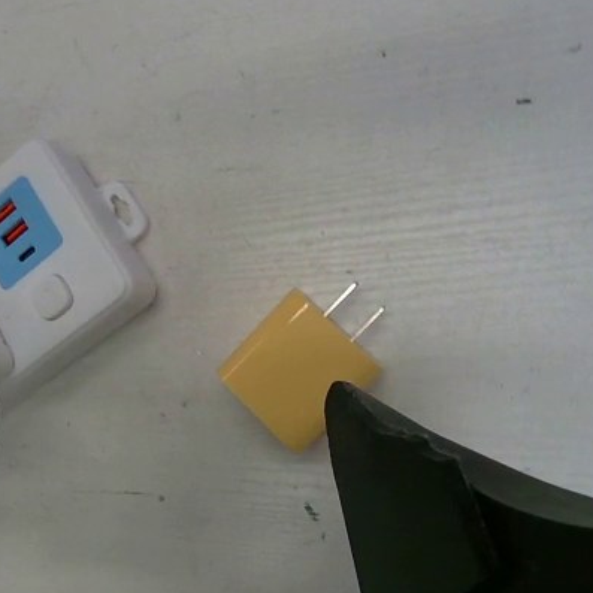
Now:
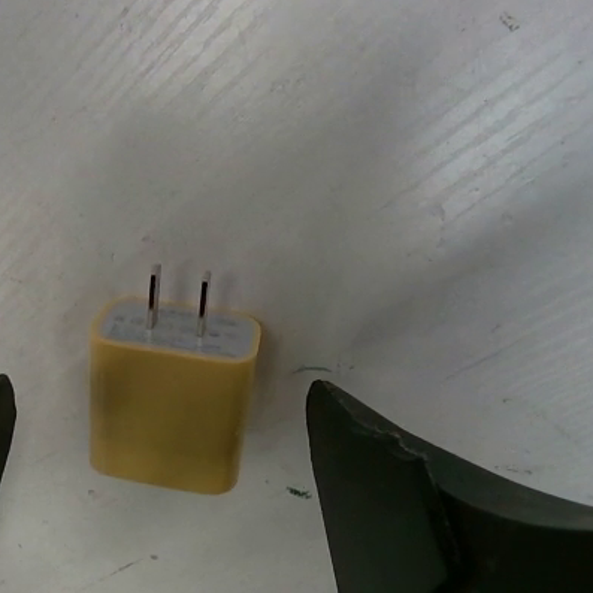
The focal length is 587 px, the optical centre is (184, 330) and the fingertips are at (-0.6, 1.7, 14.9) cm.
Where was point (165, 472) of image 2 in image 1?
[268, 407]
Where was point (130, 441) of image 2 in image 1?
[265, 370]
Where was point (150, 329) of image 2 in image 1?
[332, 308]
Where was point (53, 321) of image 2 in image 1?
[248, 281]
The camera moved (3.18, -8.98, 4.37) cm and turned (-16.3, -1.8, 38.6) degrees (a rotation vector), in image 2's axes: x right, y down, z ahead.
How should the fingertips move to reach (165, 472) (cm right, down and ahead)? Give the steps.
Same point in image 1: (268, 407)
Lens distortion: small
With the camera's turn undone = (268, 407) rotated by (16.3, 1.8, -38.6) degrees = (262, 174)
Shift in y = 174 - 472 = -298 px
Pixels from centre = 174 - 330 = -156 px
Depth = (focal length · move down - pixels from centre · move ahead) / shift = (587 · (-8.98) - (-156) · 4.37) / (-298) = (-5271.26 - (-681.72)) / (-298) = -4589.54 / (-298) = 15.4 cm
Right of the camera = (x - centre x) · depth / focal length = (165 - 184) · 15.4 / 587 = -0.5 cm
Down from the camera = (y - centre y) · depth / focal length = (472 - 330) · 15.4 / 587 = 3.7 cm
From the fingertips = (right, down, depth) - fingertips = (-0.5, 3.7, 15.4) - (-0.6, 1.7, 14.9) = (0.1, 2.0, 0.5) cm
Between the fingers? maybe
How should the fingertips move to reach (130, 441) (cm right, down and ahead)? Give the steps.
Same point in image 1: (265, 370)
Lens distortion: small
With the camera's turn undone = (265, 370) rotated by (16.3, 1.8, -38.6) degrees = (237, 145)
Shift in y = 145 - 441 = -296 px
Pixels from centre = 145 - 330 = -185 px
Depth = (focal length · move down - pixels from centre · move ahead) / shift = (587 · (-8.98) - (-185) · 4.37) / (-296) = (-5271.26 - (-808.45)) / (-296) = -4462.81 / (-296) = 15.1 cm
Right of the camera = (x - centre x) · depth / focal length = (130 - 184) · 15.1 / 587 = -1.4 cm
Down from the camera = (y - centre y) · depth / focal length = (441 - 330) · 15.1 / 587 = 2.9 cm
From the fingertips = (right, down, depth) - fingertips = (-1.4, 2.9, 15.1) - (-0.6, 1.7, 14.9) = (-0.8, 1.2, 0.2) cm
Between the fingers? yes
